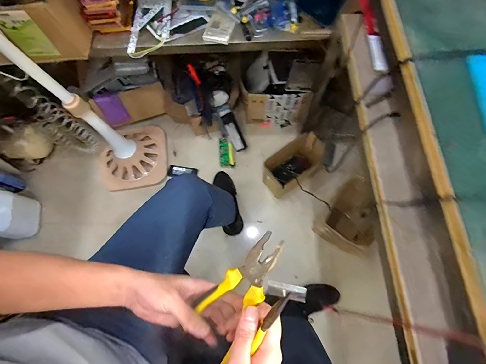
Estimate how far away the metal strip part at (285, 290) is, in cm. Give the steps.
Endpoints: (264, 287), (306, 295)
Real size ≈ 4.4 cm
Size in the image = √((306 - 264)² + (295 - 287)²) = 43 px
Focal length ≈ 250 px
Distance from the camera = focal length · real size / size in the image = 250 · 4.4 / 43 = 25.6 cm
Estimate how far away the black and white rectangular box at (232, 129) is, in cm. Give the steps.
Endpoints: (225, 113), (242, 151)
Real size ≈ 18.2 cm
Size in the image = √((242 - 225)² + (151 - 113)²) = 42 px
Distance from the camera = focal length · real size / size in the image = 250 · 18.2 / 42 = 108.3 cm
